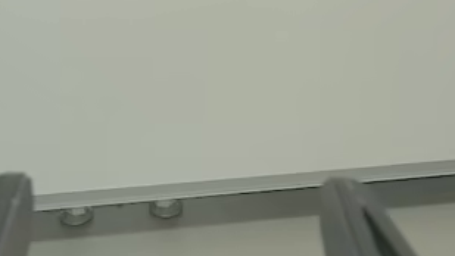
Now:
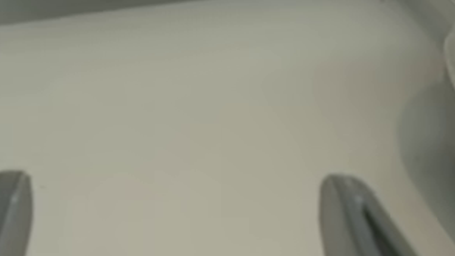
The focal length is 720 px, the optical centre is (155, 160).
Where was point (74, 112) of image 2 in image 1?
out of view
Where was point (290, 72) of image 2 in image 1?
out of view
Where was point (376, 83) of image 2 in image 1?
out of view
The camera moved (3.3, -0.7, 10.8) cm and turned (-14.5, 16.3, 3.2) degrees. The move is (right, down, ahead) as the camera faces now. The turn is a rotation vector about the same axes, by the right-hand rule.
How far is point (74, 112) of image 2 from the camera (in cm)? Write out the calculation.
In image 1: out of view, so can't triangulate
Estimated depth ≈ 63.9 cm
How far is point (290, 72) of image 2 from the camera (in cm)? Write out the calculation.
In image 1: out of view, so can't triangulate
Estimated depth ≈ 71.5 cm
